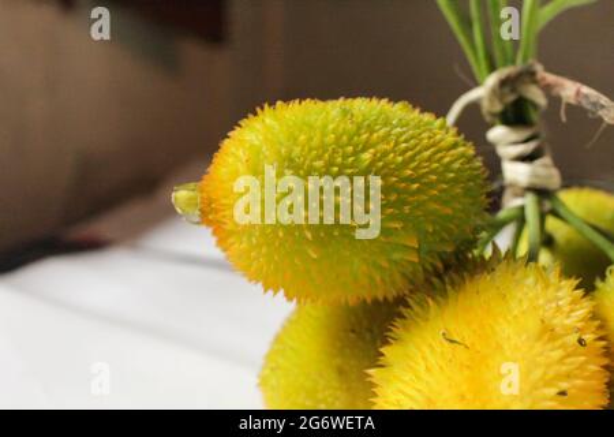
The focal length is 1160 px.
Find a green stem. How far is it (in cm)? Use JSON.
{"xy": [534, 224], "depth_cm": 25.9}
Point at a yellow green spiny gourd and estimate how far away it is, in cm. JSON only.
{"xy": [343, 150], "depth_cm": 23.0}
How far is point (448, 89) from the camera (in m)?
0.314
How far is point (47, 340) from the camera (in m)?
0.345
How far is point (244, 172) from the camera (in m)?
0.228
